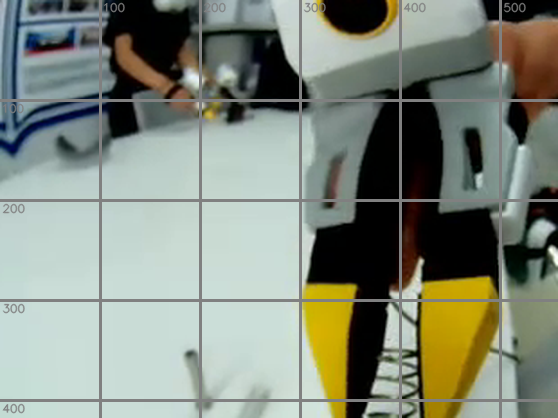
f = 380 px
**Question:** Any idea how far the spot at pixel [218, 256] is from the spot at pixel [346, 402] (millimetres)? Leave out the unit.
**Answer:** 427

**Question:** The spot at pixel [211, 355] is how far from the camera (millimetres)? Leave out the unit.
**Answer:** 342

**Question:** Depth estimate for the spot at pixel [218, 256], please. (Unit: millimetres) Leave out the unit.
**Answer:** 516

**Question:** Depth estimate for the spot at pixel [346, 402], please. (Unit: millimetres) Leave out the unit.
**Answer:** 102

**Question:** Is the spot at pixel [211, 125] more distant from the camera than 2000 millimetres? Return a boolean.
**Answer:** False

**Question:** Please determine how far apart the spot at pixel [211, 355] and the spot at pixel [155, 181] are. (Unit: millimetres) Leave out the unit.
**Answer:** 560

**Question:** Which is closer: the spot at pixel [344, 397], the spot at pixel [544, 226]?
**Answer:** spot at pixel [344, 397]

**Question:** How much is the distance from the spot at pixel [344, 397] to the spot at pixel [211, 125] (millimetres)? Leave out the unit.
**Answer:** 1444

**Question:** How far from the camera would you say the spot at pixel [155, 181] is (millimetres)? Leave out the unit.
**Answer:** 822

